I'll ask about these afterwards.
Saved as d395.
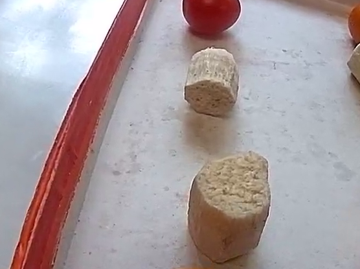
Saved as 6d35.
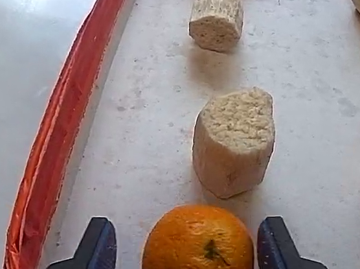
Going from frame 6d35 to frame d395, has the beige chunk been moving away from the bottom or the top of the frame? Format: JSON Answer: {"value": "the top"}
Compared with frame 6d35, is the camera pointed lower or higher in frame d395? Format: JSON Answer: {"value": "higher"}
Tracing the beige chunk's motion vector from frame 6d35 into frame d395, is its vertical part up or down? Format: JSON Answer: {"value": "down"}
